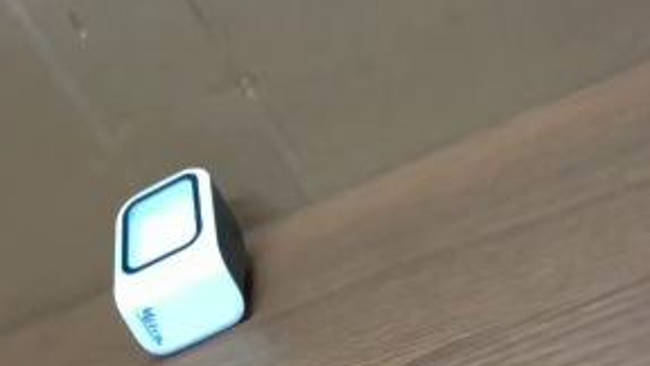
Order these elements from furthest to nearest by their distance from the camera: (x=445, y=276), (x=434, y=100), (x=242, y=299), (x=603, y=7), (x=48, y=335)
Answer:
(x=48, y=335) → (x=434, y=100) → (x=603, y=7) → (x=242, y=299) → (x=445, y=276)

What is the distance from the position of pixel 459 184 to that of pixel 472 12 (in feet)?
0.45

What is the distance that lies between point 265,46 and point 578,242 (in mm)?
309

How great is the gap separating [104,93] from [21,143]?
4.06 inches

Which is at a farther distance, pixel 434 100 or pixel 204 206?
pixel 434 100

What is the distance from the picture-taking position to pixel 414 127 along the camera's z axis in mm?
636

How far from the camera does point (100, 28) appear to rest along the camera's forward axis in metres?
0.62

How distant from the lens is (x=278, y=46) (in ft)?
2.02

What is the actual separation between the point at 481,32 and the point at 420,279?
225 mm

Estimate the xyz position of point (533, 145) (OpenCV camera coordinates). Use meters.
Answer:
(0.158, -0.028, 0.562)

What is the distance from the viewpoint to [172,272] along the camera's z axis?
0.53m

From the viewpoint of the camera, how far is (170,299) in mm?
528

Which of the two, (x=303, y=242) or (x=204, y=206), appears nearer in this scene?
(x=204, y=206)

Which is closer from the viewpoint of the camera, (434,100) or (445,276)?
(445,276)

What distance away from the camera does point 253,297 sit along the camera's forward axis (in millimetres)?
568

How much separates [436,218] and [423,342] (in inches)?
5.53

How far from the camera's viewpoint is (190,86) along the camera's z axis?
25.16 inches

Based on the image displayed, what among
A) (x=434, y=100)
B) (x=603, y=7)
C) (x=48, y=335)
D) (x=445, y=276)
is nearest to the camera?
(x=445, y=276)

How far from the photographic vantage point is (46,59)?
0.64 meters

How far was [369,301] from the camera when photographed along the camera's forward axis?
0.48 metres

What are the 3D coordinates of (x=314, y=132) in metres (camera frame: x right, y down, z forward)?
(-0.010, -0.044, 0.647)

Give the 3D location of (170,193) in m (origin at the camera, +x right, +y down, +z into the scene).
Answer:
(-0.126, 0.009, 0.594)

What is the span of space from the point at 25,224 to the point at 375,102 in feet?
1.21
